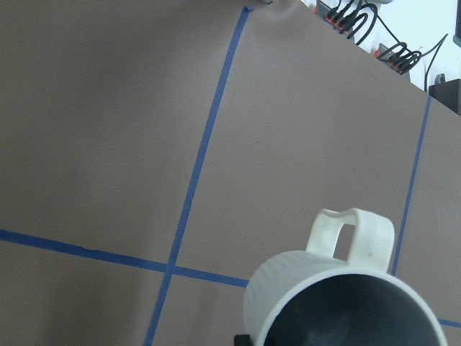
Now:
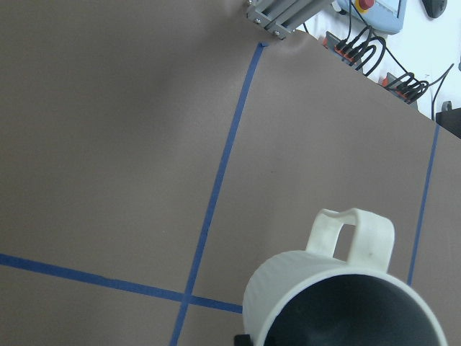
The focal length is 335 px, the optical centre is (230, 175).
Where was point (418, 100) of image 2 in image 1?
[410, 71]
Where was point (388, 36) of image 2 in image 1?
[381, 5]
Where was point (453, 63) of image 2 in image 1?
[447, 33]
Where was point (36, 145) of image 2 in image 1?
[8, 111]
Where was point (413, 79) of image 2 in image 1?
[406, 50]
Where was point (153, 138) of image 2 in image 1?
[133, 106]
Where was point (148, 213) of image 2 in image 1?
[128, 183]
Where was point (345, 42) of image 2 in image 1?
[336, 10]
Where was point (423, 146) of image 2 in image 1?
[414, 118]
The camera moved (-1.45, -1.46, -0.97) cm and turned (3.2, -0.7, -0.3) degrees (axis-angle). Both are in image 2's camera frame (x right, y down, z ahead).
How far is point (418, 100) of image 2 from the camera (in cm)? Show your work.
Match in image 1: (410, 71)
Lens distortion: small
Without the rotation = (410, 71) rotated by (-3.2, 0.7, 0.3) degrees = (413, 92)
Parallax in y = 92 - 100 = -8 px, too small to triangulate
Estimated depth ≈ 78.0 cm
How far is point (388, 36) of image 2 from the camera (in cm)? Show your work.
Match in image 1: (381, 5)
Lens distortion: small
Without the rotation = (381, 5) rotated by (-3.2, 0.7, 0.3) degrees = (383, 28)
Parallax in y = 28 - 36 = -8 px, too small to triangulate
Estimated depth ≈ 74.3 cm
